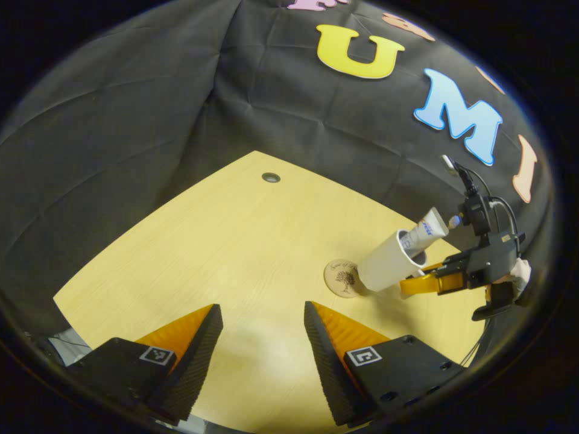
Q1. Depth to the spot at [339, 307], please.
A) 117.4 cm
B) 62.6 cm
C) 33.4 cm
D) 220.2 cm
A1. C

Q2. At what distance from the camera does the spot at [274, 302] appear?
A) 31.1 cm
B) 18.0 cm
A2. A

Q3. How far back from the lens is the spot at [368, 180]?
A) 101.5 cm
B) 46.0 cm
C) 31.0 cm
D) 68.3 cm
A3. D

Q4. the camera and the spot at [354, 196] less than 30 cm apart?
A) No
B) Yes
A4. A

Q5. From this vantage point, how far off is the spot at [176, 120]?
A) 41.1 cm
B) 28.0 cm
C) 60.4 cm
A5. C

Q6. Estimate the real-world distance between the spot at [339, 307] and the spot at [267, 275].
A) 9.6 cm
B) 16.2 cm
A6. B

